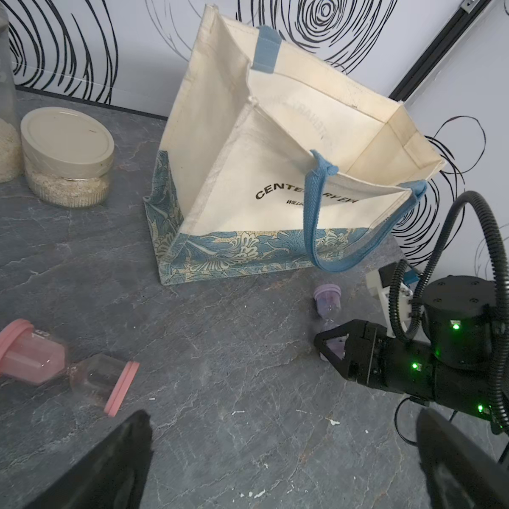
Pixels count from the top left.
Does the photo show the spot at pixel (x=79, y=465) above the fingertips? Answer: No.
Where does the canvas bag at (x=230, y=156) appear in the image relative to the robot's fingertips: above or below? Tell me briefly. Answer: In the image, the canvas bag at (x=230, y=156) is above the robot's fingertips.
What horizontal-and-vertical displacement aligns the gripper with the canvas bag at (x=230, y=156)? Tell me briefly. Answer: Needs 4.2 centimetres left and 5.3 centimetres up to point at the canvas bag at (x=230, y=156).
